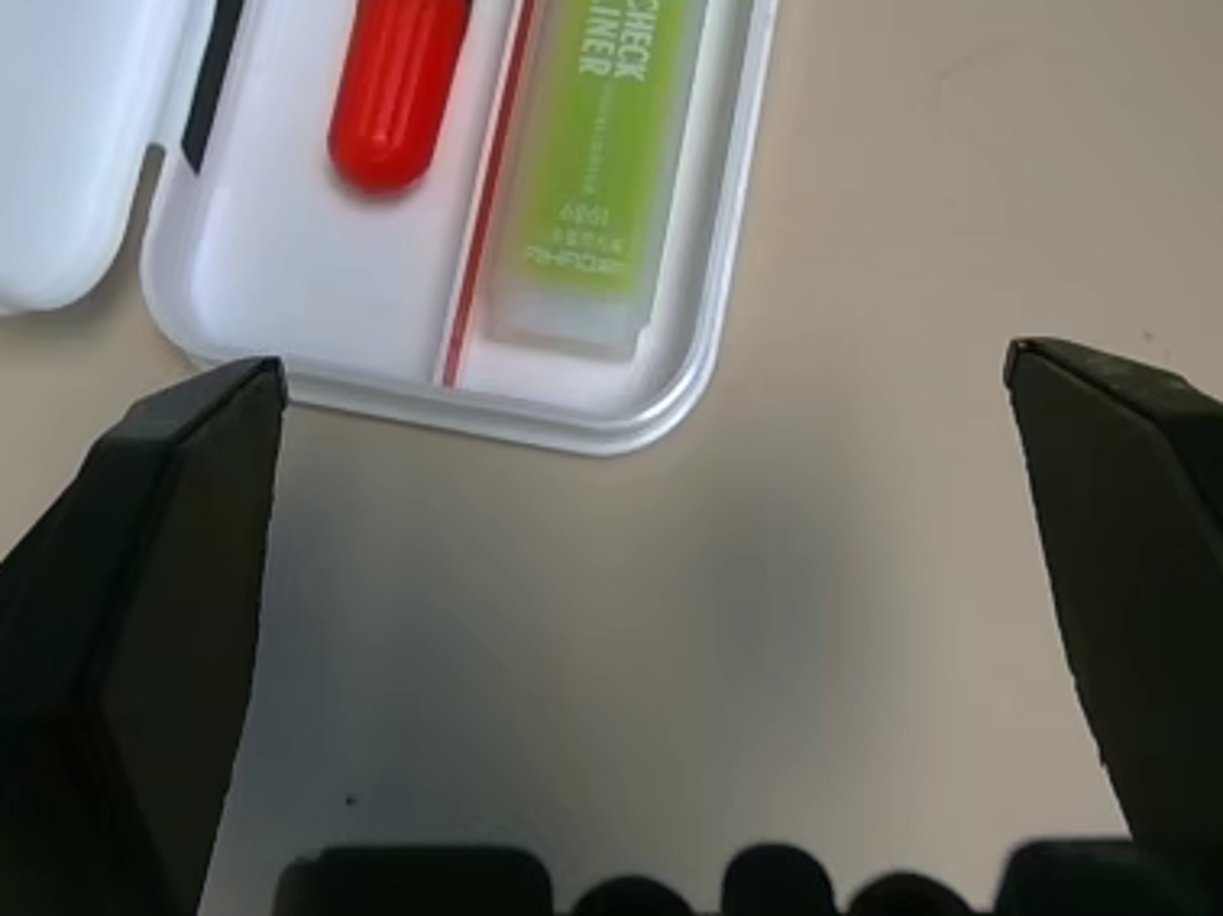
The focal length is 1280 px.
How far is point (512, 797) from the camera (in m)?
0.181
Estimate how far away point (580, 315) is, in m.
0.194
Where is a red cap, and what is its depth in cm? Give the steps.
Pixel: (412, 17)
Endpoints: (346, 70), (447, 95)
Size in the image = sqrt((447 - 346)^2 + (95 - 70)^2) = 104 px
Actual size ≈ 1.6 cm
Depth = focal length * actual size / size in the image = 1280 * 1.6 / 104 = 19.7 cm
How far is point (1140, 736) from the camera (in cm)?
9.7
